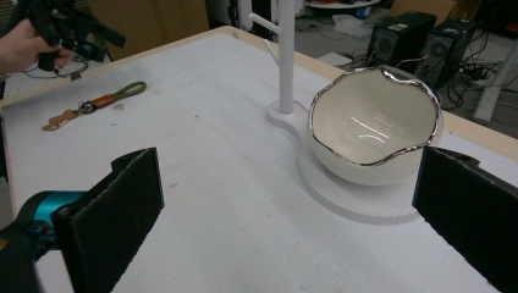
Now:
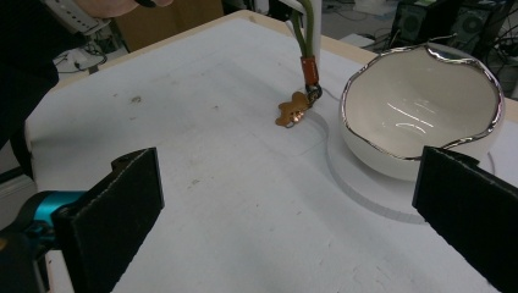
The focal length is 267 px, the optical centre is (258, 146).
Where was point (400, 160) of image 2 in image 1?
[357, 166]
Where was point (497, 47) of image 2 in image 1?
[461, 70]
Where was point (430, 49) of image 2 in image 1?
[385, 71]
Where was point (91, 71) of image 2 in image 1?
[73, 77]
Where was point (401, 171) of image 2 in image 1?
[359, 176]
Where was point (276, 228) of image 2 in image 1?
[248, 229]
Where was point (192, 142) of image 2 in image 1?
[172, 148]
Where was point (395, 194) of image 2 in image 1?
[355, 197]
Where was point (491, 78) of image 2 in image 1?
[433, 97]
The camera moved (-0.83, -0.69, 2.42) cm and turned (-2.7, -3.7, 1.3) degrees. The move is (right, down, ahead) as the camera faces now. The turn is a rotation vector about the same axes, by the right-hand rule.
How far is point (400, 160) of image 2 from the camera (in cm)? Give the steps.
In image 1: (357, 166)
Lens distortion: small
Corrected for the turn = (357, 166) rotated by (2.7, 3.7, -1.3) degrees = (377, 151)
Disparity in x = 377 - 400 = -23 px
Pixels from centre = 377 - 258 = 119 px
Depth = (focal length · move right - pixels from centre · move ahead) / disparity = (267 · (-0.83) - 119 · 2.42) / (-23) = (-221.61 - 287.98) / (-23) = -509.59 / (-23) = 22.2 cm
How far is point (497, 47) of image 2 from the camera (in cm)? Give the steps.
In image 1: (461, 70)
Lens distortion: small
Corrected for the turn = (461, 70) rotated by (2.7, 3.7, -1.3) degrees = (491, 46)
Disparity in x = 491 - 497 = -6 px, too small to triangulate
Depth ≈ 155.0 cm
